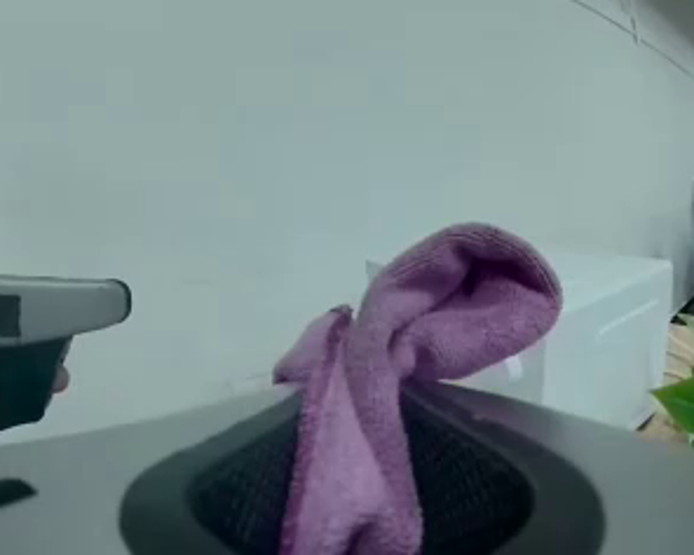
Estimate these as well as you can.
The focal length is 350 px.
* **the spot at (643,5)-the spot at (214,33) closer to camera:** spot at (214,33)
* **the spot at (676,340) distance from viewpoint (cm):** 65
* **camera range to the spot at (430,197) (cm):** 110
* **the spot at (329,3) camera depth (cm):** 84
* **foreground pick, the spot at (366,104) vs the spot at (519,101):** spot at (366,104)
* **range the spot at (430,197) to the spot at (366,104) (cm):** 36
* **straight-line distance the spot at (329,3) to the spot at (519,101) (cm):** 84
